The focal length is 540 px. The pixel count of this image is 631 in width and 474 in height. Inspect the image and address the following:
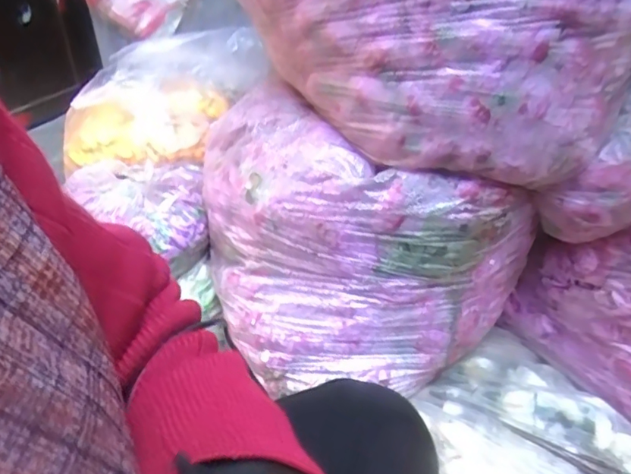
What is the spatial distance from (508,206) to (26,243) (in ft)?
1.691

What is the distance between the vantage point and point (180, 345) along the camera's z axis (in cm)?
30.8

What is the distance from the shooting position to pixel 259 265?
27.12 inches

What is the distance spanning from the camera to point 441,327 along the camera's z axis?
2.224 feet

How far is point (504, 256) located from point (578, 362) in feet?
0.743

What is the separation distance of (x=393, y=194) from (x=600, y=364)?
1.334ft

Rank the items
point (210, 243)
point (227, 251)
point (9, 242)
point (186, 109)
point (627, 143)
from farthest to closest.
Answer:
point (186, 109) → point (210, 243) → point (227, 251) → point (627, 143) → point (9, 242)

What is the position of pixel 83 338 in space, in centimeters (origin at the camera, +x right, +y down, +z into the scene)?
(-9.3, 4.0, 21.4)

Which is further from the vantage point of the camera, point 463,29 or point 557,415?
point 557,415

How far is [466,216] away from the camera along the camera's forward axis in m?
0.576

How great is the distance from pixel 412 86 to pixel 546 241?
0.369 meters

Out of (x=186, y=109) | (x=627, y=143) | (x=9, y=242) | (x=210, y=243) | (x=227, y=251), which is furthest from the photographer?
(x=186, y=109)

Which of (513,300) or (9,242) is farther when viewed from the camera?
(513,300)

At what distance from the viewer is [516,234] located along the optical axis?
0.654m

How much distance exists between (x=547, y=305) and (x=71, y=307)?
70.1 cm

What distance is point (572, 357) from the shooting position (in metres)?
0.761

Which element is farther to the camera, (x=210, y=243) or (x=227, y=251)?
(x=210, y=243)

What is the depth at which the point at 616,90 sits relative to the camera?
0.556 metres

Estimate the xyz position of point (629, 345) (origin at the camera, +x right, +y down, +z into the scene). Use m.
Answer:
(0.406, 0.140, 0.693)

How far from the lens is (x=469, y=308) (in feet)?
2.219

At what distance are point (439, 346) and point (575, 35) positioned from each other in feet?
1.279

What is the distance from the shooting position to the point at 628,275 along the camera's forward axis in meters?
0.671

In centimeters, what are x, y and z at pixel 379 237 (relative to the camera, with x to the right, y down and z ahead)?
(7.2, 0.0, 59.9)
